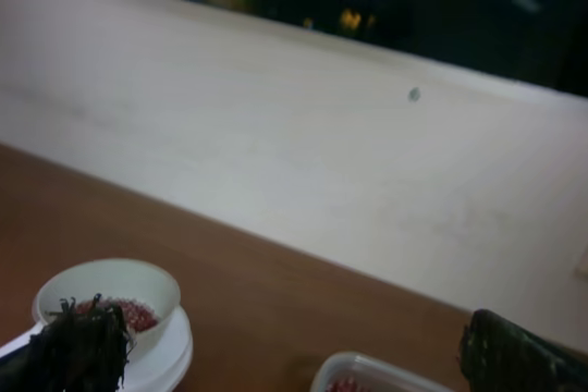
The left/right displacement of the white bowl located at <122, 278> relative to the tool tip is 0.196 metres to the left.
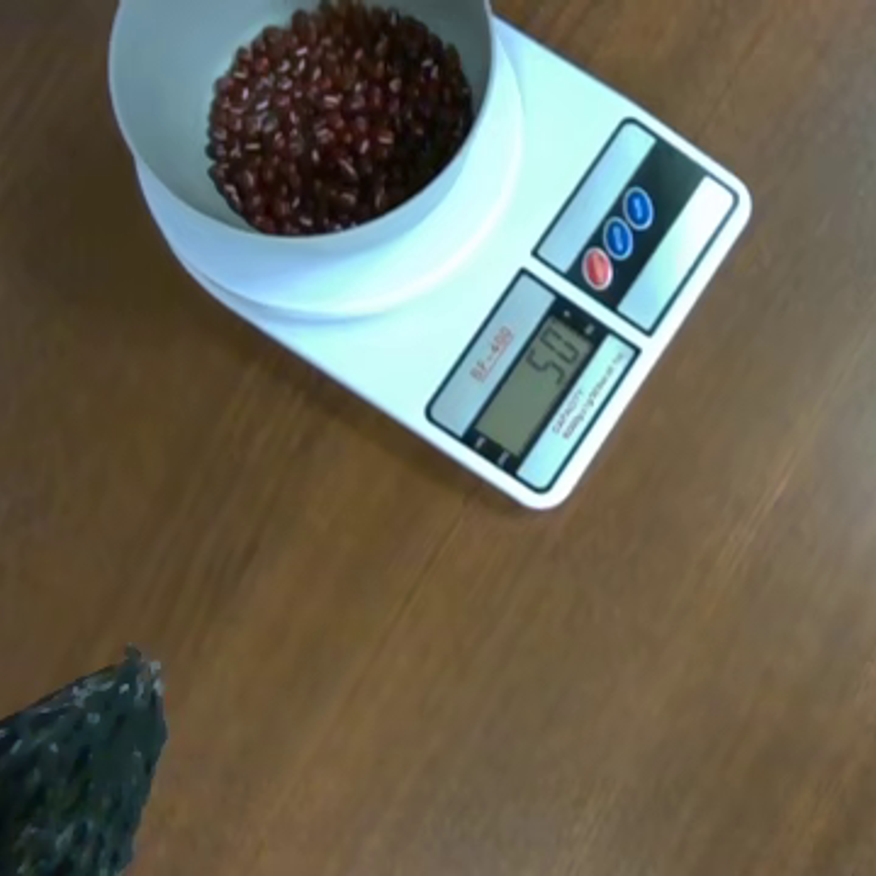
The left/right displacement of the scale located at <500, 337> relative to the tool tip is 0.015 metres to the left.
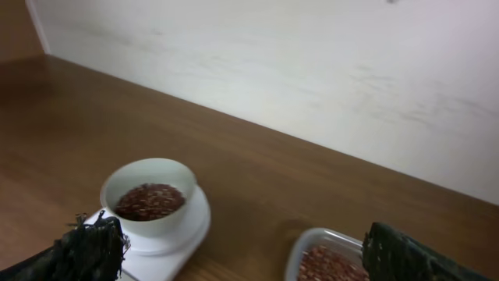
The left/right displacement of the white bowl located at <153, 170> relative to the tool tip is 0.149 metres to the left.
